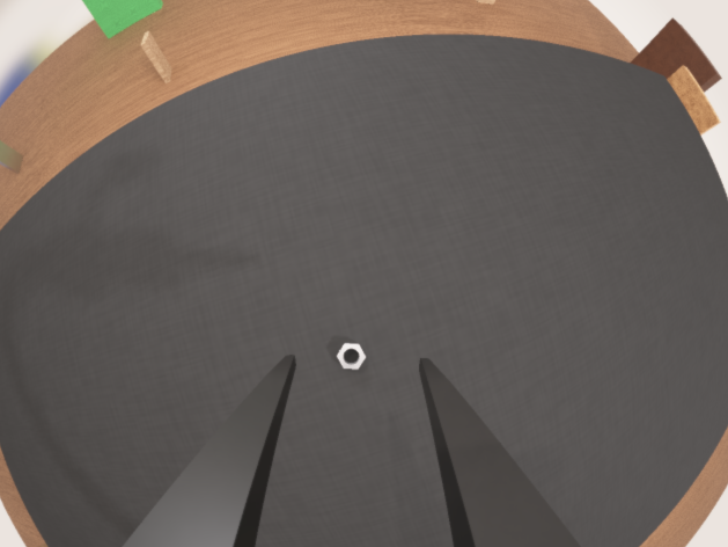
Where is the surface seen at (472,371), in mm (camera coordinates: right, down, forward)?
(94, 84, 230)

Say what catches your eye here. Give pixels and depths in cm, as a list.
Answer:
- nut (351,364): 21.9 cm

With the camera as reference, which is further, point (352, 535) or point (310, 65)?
point (310, 65)

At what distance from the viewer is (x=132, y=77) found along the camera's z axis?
1279 millimetres

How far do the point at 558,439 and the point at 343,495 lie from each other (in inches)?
8.69

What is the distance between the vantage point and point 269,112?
26.5 cm

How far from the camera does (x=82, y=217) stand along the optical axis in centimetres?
23.7

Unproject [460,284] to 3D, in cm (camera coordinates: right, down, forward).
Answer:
(8.3, 0.9, 24.3)

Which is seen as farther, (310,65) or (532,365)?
(310,65)

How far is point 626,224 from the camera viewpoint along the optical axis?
0.876 feet

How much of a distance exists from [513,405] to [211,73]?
1963 millimetres

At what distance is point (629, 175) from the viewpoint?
0.926 feet

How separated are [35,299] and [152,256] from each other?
0.249 meters

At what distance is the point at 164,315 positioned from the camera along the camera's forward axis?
0.740ft

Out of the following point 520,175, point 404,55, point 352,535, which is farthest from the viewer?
point 404,55

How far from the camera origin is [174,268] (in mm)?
233

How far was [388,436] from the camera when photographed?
21.8 centimetres

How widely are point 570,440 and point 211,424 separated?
35.7 cm
